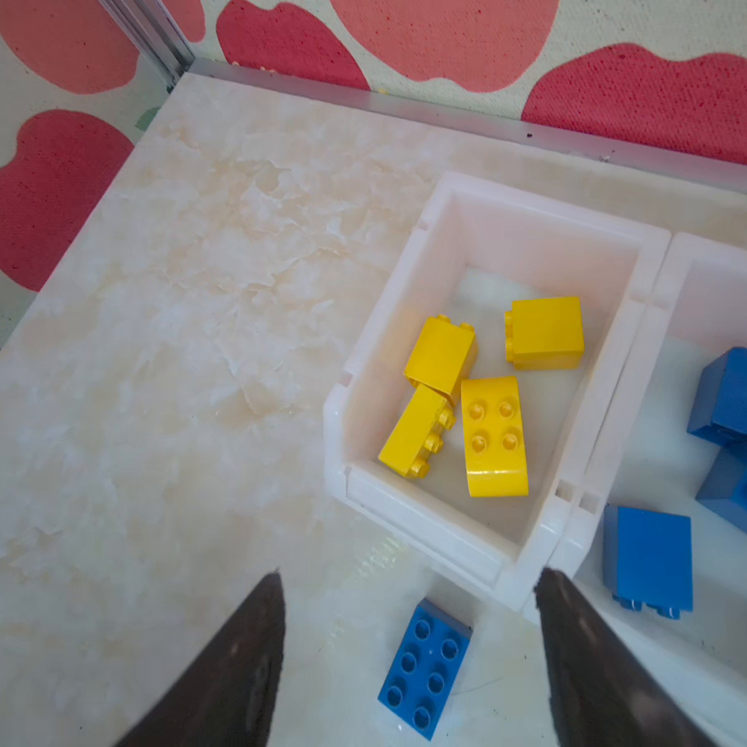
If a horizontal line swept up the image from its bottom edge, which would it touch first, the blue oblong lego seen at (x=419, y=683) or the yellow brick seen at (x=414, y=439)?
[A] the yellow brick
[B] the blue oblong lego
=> [B]
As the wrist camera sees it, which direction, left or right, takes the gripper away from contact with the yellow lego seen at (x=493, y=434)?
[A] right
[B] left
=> [B]
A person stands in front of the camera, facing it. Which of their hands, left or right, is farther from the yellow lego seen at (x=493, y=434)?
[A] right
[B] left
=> [A]
